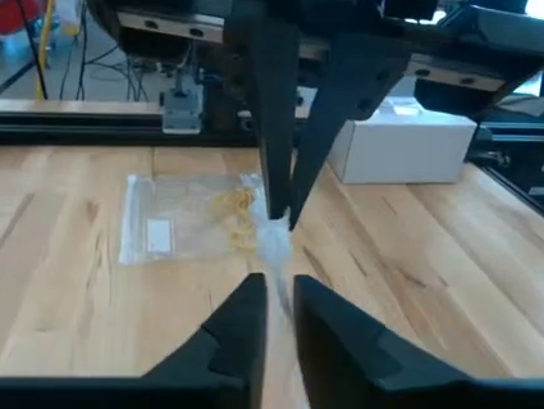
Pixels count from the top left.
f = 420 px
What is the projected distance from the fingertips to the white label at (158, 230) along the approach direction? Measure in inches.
10.9 in along the approach axis.
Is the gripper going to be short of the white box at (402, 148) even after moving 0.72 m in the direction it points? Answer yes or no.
No.
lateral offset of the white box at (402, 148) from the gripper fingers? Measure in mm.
Something like 177 mm to the right.
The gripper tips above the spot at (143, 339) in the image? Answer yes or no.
Yes.
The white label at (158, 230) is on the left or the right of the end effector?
Going by the photo, left.
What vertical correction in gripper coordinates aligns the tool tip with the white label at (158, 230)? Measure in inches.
It's 3.4 in down in the gripper's frame.
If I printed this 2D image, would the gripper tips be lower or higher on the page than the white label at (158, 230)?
In the 2D image, the gripper tips appear lower than the white label at (158, 230).
